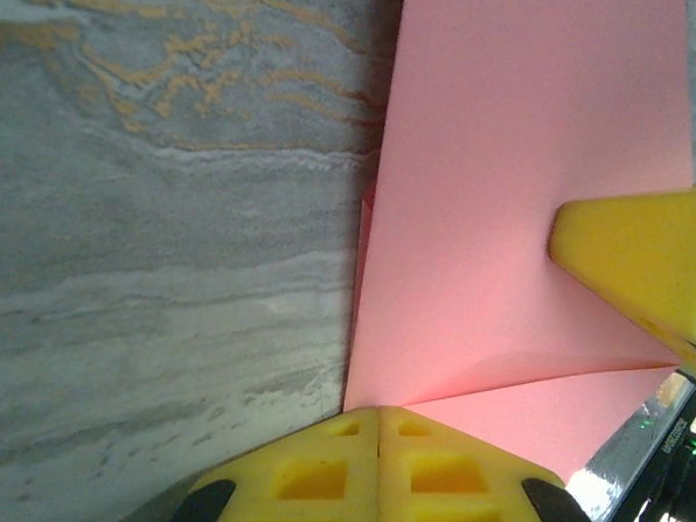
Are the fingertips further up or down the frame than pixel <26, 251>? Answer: Down
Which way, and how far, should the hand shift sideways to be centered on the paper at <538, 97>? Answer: Right 1.5 inches
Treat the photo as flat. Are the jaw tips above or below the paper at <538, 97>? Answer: Below
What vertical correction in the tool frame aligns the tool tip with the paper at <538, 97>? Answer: Up 2.4 inches
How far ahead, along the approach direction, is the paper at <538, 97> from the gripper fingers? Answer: 1.7 inches
